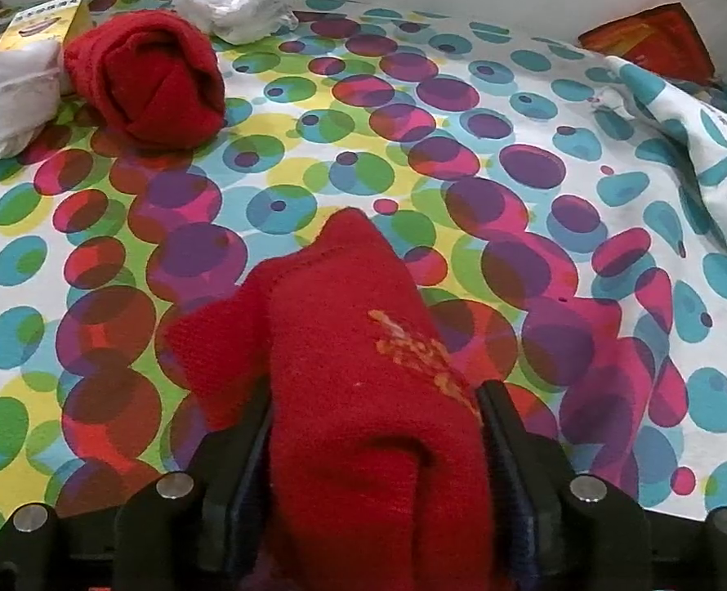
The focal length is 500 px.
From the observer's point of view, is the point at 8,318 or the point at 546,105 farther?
the point at 546,105

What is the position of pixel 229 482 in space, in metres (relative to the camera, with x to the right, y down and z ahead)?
(-0.022, 0.031, 0.078)

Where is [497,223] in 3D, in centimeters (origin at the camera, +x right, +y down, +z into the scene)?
(4.8, -2.5, 17.4)

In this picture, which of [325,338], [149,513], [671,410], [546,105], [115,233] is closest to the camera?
[149,513]

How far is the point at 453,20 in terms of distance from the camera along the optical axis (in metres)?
0.28

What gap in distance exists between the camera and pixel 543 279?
0.527 feet

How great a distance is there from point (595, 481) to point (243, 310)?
0.316 ft

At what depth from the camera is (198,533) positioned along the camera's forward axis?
7.0cm

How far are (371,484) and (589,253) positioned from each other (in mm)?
131

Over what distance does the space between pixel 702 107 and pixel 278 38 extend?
0.721 feet

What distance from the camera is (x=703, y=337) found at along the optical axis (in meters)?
0.15

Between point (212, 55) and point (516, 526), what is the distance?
191 mm

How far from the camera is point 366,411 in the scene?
0.08 metres

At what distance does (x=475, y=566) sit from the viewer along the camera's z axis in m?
0.07

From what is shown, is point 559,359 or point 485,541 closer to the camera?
point 485,541

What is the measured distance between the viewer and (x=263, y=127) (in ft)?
0.66

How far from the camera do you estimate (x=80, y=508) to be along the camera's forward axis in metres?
0.11
